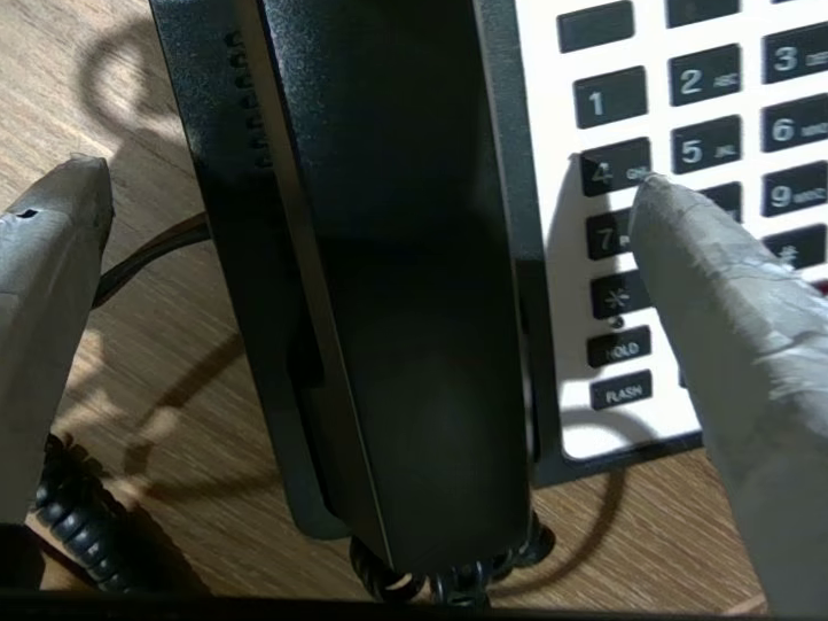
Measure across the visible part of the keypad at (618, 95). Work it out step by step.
Physical span ≈ 1.5 cm
Endpoints: (575, 106), (645, 89)
Apparent span = √((645 - 575)² + (106 - 89)²) = 72 px
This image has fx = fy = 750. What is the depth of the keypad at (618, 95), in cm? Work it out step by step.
Distance from the camera = focal length × physical span / apparent span = 750 × 1.5 / 72 = 15.6 cm
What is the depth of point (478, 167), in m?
0.127
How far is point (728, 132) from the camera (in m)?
0.160
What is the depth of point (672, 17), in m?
0.150
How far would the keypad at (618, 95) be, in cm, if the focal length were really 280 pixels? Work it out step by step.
Distance from the camera = focal length × physical span / apparent span = 280 × 1.5 / 72 = 5.8 cm
